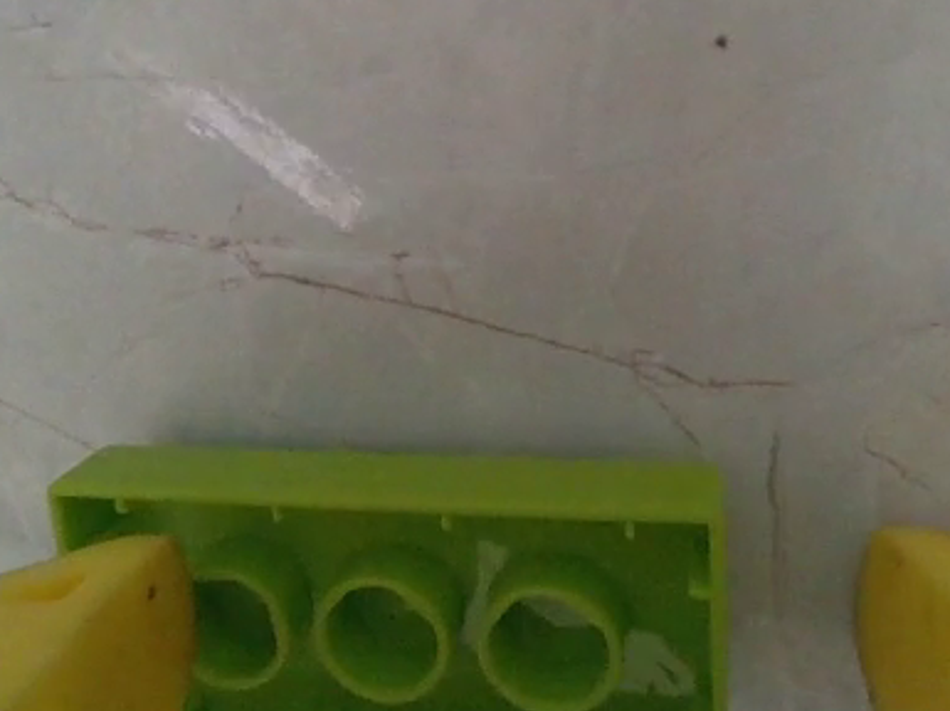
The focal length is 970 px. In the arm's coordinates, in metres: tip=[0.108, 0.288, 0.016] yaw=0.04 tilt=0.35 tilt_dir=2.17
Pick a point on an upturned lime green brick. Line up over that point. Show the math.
Upturned lime green brick: at (467, 611)
Where the gripper would land: (519, 583)
Error right in the image ≈ -0.005 m
Error up in the image ≈ -0.003 m
Image right, in the arm's axes = (cos(yaw), sin(yaw)) = (cos(0.04), sin(0.04)) = (0.999, 0.040)
Image up, in the arm's axes = (-sin(yaw), cos(yaw)) = (-0.040, 0.999)
Move = error right * image right + error up * image up = -0.005 * (0.999, 0.040) + (-0.003) * (-0.040, 0.999) = (-0.005, -0.003) m
Target = tip + move = (0.108, 0.288) + (-0.005, -0.003) = (0.103, 0.285) m
Length of the move = sqrt((-0.005)^2 + (-0.003)^2) = 0.006 m
Lined up before moving (within 0.02 m)? 0.006 < 0.02, so yes
